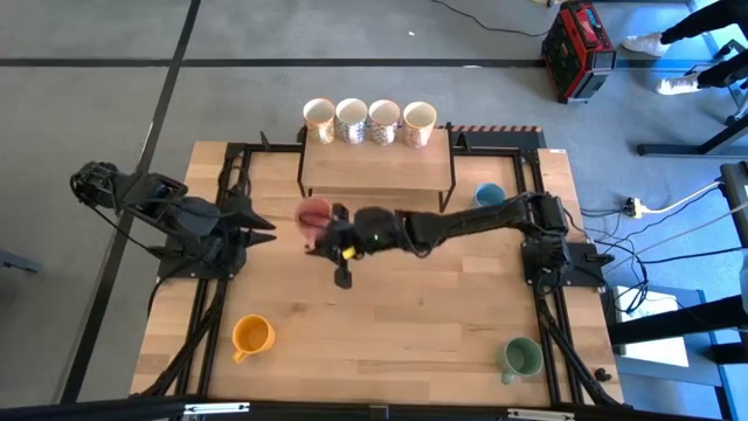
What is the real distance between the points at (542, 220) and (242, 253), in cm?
56.6
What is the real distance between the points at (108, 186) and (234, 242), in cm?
23.9
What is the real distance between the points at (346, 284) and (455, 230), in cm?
24.2
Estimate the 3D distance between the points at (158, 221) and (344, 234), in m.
0.32
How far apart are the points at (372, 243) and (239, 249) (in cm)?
25.6
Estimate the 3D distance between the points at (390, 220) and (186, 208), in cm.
34.3
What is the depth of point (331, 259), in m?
0.77
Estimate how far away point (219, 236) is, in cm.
71.0
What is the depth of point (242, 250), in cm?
69.0
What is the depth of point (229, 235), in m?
0.71
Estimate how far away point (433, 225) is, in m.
0.73
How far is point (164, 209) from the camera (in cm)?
62.7
